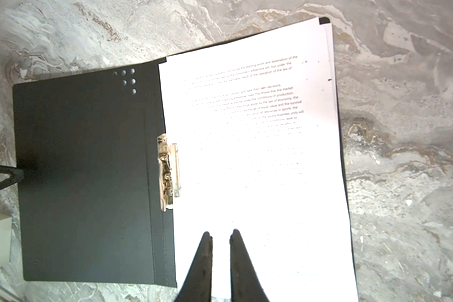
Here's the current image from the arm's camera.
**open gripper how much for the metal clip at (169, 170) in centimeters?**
3.0

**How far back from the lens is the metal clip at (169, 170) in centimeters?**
25.3

